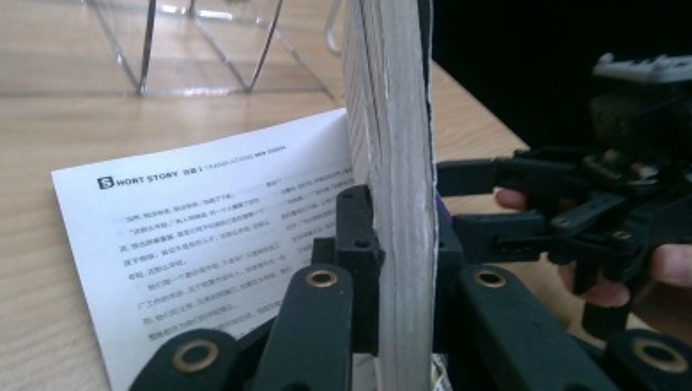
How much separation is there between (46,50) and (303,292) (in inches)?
10.47

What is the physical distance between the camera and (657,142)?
0.604 ft

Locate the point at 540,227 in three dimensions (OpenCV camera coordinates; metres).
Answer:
(0.107, 0.017, 0.211)

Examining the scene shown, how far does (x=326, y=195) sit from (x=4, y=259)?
144 millimetres

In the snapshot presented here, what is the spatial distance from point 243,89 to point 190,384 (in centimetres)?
27.4

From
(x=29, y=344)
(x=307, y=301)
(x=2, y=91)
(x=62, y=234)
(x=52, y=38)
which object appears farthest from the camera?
(x=52, y=38)

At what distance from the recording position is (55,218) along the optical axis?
17.0cm

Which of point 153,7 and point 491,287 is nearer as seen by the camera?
point 491,287

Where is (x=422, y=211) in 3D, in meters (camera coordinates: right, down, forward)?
(0.016, 0.003, 0.079)

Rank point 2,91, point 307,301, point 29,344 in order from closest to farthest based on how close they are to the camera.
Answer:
point 307,301
point 29,344
point 2,91

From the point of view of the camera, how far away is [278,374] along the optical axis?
0.051 meters

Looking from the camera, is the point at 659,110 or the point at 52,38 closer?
the point at 659,110

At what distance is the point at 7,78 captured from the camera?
0.208 meters

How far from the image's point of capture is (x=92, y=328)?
0.487 ft

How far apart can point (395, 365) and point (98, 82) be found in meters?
0.249

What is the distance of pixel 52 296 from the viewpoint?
0.490 feet

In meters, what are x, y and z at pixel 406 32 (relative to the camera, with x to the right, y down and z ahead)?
(0.012, -0.034, 0.079)

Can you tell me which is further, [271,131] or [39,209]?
[271,131]

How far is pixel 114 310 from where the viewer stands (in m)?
0.152

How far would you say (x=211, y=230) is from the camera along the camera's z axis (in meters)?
0.186

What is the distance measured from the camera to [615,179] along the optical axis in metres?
0.195

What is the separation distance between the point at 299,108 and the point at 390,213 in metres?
0.249
